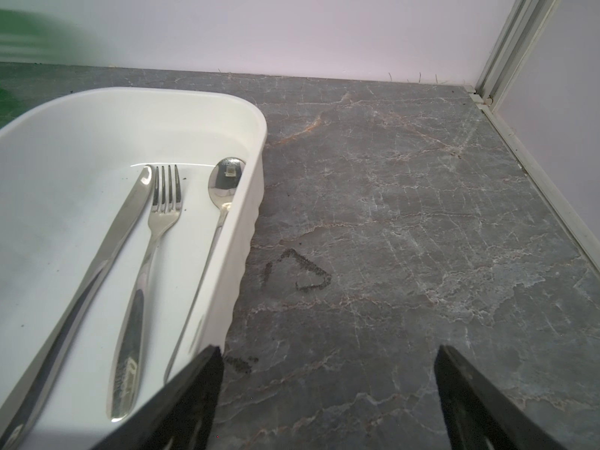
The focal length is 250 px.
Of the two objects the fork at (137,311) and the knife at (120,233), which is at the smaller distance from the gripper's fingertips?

fork

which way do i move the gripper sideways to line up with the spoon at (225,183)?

left

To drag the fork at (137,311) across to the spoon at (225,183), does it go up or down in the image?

up

